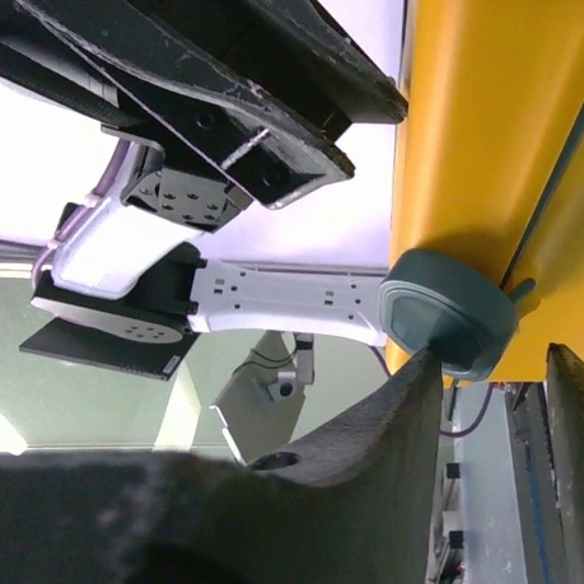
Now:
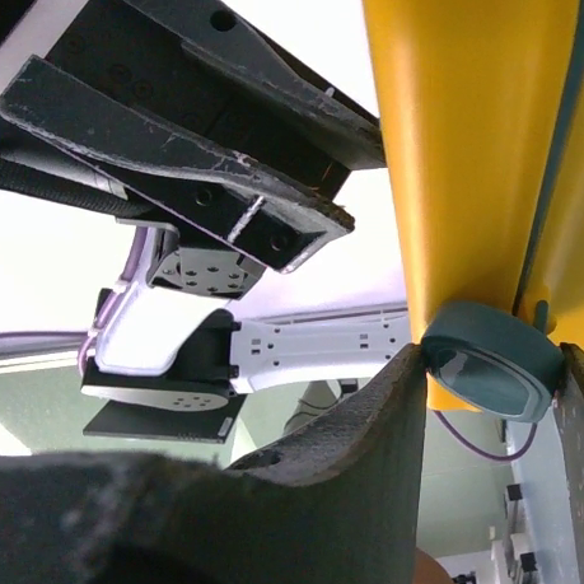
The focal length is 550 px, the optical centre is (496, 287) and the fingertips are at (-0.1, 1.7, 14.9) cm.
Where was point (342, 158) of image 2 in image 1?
[348, 108]
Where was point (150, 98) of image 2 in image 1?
[168, 11]
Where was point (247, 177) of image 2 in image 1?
[258, 107]
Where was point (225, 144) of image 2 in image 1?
[240, 72]
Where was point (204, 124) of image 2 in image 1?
[217, 48]
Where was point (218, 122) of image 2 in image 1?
[230, 49]
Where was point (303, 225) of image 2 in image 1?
[301, 165]
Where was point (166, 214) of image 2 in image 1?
[162, 130]
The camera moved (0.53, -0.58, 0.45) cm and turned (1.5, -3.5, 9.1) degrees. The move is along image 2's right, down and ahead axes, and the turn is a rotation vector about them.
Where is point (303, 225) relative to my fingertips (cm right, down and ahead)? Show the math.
Match in image 1: (301, 165)
Lens distortion: small
Without the rotation = (301, 165) rotated by (-1.5, 3.5, -9.1) degrees = (324, 211)
Disparity in x = 324 - 303 = 21 px
Pixels from centre = 324 - 496 = -172 px
Depth = (focal length · move right - pixels from centre · move ahead) / disparity = (550 · 0.53 - (-172) · 0.45) / 21 = (291.5 - (-77.4)) / 21 = 368.9 / 21 = 17.6 cm
Right of the camera = (x - centre x) · depth / focal length = (303 - 496) · 17.6 / 550 = -6.2 cm
Down from the camera = (y - centre y) · depth / focal length = (225 - 287) · 17.6 / 550 = -2.0 cm
Offset = (right, down, depth) - fingertips = (-6.2, -2.0, 17.6) - (-0.1, 1.7, 14.9) = (-6.1, -3.7, 2.7) cm
Between the fingers? no
